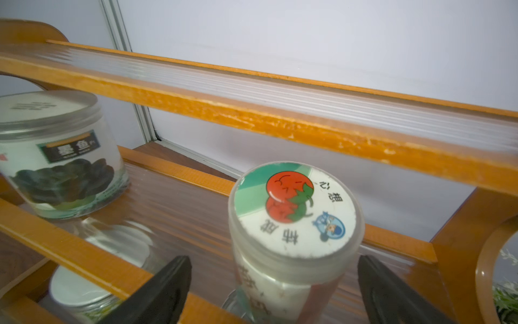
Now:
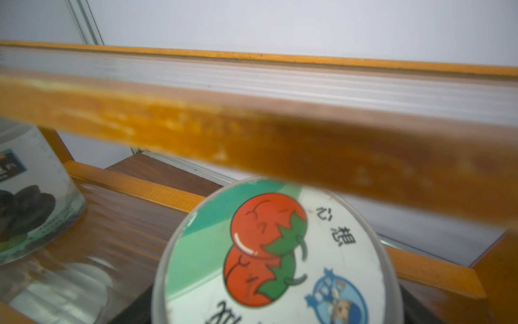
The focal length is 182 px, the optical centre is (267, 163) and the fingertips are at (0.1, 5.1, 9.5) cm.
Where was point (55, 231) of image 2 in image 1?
[112, 196]
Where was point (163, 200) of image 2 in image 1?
[193, 179]
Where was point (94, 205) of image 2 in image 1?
[133, 180]
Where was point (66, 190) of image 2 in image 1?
[119, 165]
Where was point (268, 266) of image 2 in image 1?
[290, 207]
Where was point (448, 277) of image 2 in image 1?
[412, 247]
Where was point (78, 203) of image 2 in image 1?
[125, 177]
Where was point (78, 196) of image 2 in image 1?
[125, 172]
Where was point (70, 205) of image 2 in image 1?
[122, 177]
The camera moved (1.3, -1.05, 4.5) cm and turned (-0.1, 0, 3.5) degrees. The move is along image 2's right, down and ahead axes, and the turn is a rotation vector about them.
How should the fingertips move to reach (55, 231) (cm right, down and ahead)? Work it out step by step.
Match in image 1: (112, 196)
Lens distortion: small
Corrected for the turn = (112, 196) rotated by (0.1, 0, -3.5) degrees = (114, 205)
Parallax in x = 114 - 55 = 59 px
Pixels from centre = 114 - 267 = -153 px
Depth = (focal length · move right - pixels from centre · move ahead) / parallax = (182 · 1.3 - (-153) · 4.5) / 59 = (236.6 - (-688.5)) / 59 = 925.1 / 59 = 15.7 cm
Right of the camera ≈ -18.4 cm
Down from the camera ≈ 5.5 cm
From the fingertips = (right, down, depth) - fingertips = (-18.4, 5.5, 15.7) - (0.1, 5.1, 9.5) = (-18.5, 0.4, 6.2) cm
Would closing now pinch that exact spot? no
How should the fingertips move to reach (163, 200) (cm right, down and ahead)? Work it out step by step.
Match in image 1: (193, 179)
Lens distortion: small
Corrected for the turn = (193, 179) rotated by (0.1, 0, -3.5) degrees = (194, 183)
Parallax in x = 194 - 163 = 31 px
Pixels from centre = 194 - 267 = -73 px
Depth = (focal length · move right - pixels from centre · move ahead) / parallax = (182 · 1.3 - (-73) · 4.5) / 31 = (236.6 - (-328.5)) / 31 = 565.1 / 31 = 18.2 cm
Right of the camera ≈ -10.4 cm
Down from the camera ≈ 3.5 cm
From the fingertips = (right, down, depth) - fingertips = (-10.4, 3.5, 18.2) - (0.1, 5.1, 9.5) = (-10.5, -1.6, 8.7) cm
Would closing now pinch that exact spot? no
